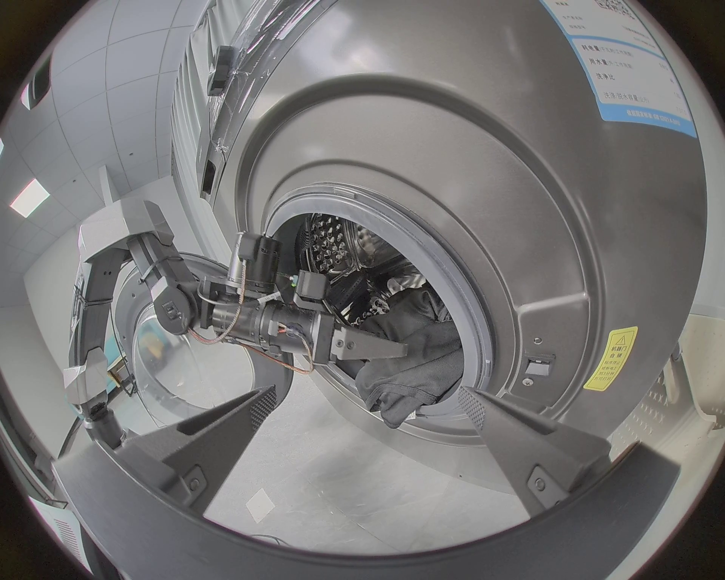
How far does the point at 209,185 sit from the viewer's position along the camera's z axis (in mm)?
276

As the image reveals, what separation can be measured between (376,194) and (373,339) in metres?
0.128

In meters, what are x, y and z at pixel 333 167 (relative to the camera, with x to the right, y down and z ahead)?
(-0.021, -0.088, 0.125)

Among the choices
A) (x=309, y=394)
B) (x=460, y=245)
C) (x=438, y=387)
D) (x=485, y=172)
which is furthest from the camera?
(x=309, y=394)

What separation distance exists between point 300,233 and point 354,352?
186mm

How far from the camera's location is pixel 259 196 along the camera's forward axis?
20.5 cm

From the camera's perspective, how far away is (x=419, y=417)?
0.248 m

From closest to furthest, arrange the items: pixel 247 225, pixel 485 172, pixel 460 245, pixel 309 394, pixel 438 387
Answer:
pixel 485 172 → pixel 460 245 → pixel 438 387 → pixel 247 225 → pixel 309 394

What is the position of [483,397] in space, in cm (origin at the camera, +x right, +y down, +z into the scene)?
(5.9, 5.3, 8.0)

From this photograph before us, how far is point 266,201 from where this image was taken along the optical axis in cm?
20.3

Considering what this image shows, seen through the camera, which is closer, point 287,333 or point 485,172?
point 485,172

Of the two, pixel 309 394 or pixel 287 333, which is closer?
pixel 287 333

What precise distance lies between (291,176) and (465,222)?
15.1cm

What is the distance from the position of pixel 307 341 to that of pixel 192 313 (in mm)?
131

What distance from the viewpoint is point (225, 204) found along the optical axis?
26.1 centimetres

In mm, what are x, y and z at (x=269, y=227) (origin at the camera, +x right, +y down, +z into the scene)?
(-111, -75, 214)

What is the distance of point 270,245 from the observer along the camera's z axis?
17.9 centimetres

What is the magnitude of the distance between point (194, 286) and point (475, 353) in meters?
0.271

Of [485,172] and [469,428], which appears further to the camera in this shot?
[469,428]

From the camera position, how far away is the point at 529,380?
0.361ft

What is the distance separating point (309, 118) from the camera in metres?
0.108

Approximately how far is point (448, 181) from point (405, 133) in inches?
1.34

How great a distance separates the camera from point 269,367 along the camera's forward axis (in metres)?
0.365
